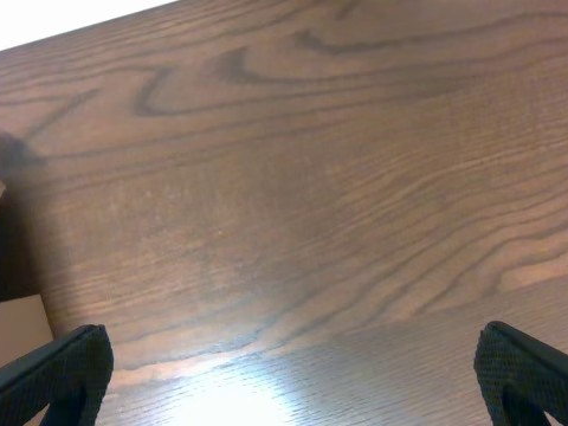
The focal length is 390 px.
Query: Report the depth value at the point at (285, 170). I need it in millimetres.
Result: 358 millimeters
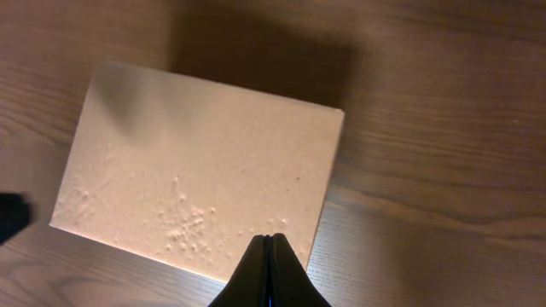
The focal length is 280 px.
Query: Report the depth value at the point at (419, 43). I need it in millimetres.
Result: 257 millimeters
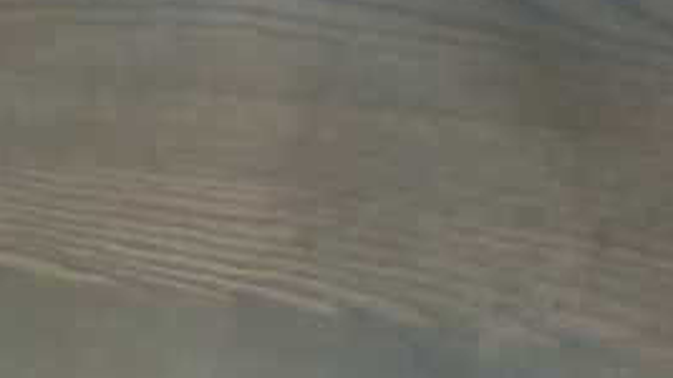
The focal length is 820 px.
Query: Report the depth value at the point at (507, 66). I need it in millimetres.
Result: 565 millimeters
